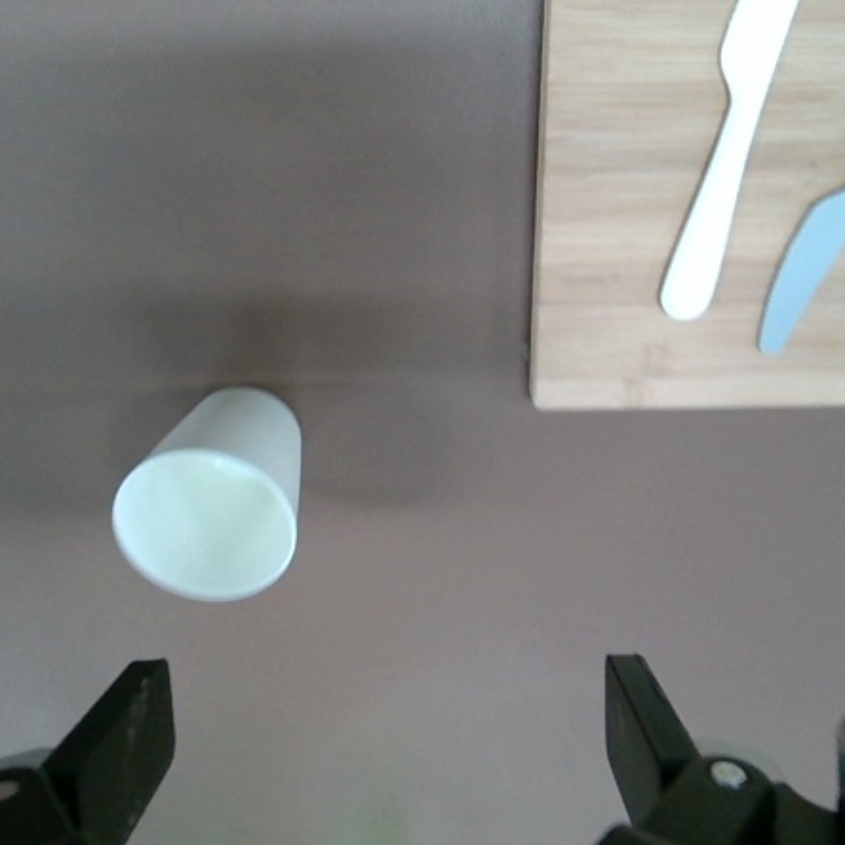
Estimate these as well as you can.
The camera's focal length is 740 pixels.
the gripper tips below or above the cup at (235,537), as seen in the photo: below
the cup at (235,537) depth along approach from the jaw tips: 7.3 in
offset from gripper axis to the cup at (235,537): 3.3 in to the left / 1.1 in down
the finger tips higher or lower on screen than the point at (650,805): higher
